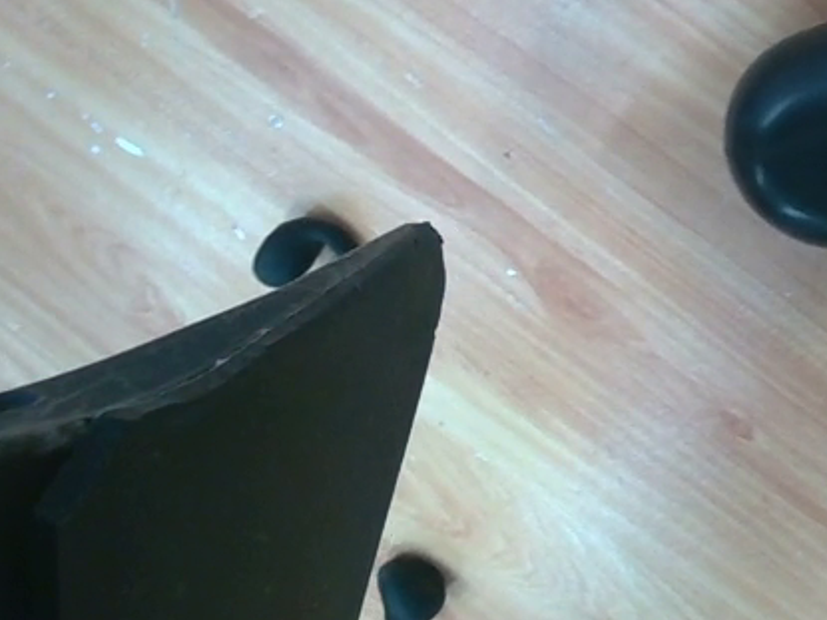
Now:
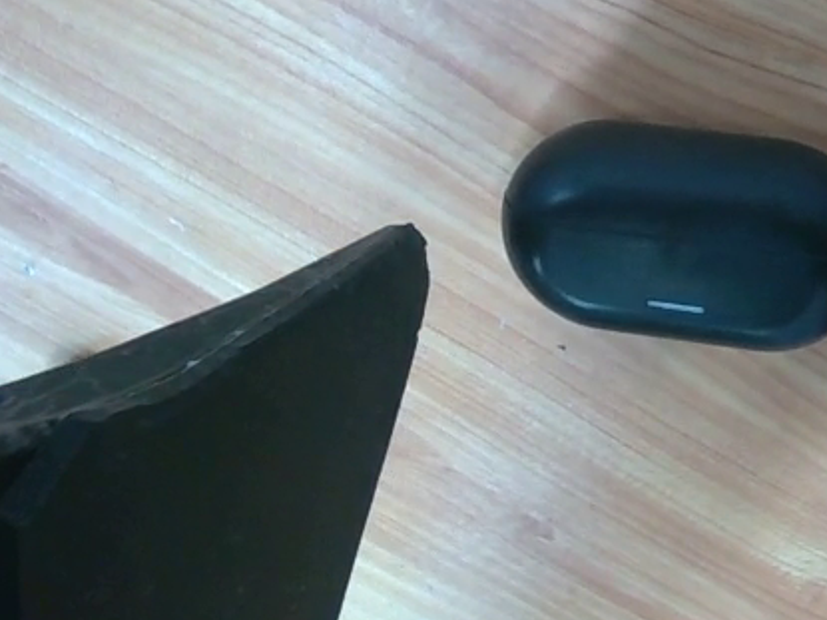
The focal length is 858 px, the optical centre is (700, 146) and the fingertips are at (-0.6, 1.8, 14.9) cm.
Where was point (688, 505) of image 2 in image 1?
out of view
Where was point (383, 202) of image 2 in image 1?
[616, 62]
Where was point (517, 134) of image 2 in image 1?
out of view
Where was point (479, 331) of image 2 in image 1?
[700, 208]
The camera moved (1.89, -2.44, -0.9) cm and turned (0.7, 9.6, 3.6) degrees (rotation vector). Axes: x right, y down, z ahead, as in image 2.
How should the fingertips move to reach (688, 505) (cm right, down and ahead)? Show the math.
Same point in image 1: out of view, so can't triangulate
Depth ~ 19.6 cm
Right of the camera = (x - centre x) * depth / focal length = (688 - 700) * 19.6 / 858 = -0.3 cm
Down from the camera = (y - centre y) * depth / focal length = (505 - 146) * 19.6 / 858 = 8.2 cm
From the fingertips = (right, down, depth) - fingertips = (-0.3, 8.2, 19.6) - (-0.6, 1.8, 14.9) = (0.3, 6.4, 4.7) cm
If I closed now, would that point be between the fingertips? no
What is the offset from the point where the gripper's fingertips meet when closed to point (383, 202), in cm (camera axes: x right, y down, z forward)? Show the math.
Same point in image 1: (616, 62)
Lens distortion: small
Corrected for the turn = (616, 62) rotated by (-0.7, -9.6, -3.6) degrees = (462, 80)
Parallax in y = 80 - 202 = -122 px
Pixels from centre = 80 - 146 = -66 px
Depth = (focal length * move down - pixels from centre * move ahead) / parallax = (858 * (-2.44) - (-66) * (-0.9)) / (-122) = (-2093.52 - 59.4) / (-122) = -2152.92 / (-122) = 17.6 cm
Right of the camera = (x - centre x) * depth / focal length = (383 - 700) * 17.6 / 858 = -6.5 cm
Down from the camera = (y - centre y) * depth / focal length = (202 - 146) * 17.6 / 858 = 1.1 cm
From the fingertips = (right, down, depth) - fingertips = (-6.5, 1.1, 17.6) - (-0.6, 1.8, 14.9) = (-5.9, -0.7, 2.7) cm
If I closed now, would that point be between the fingertips? no
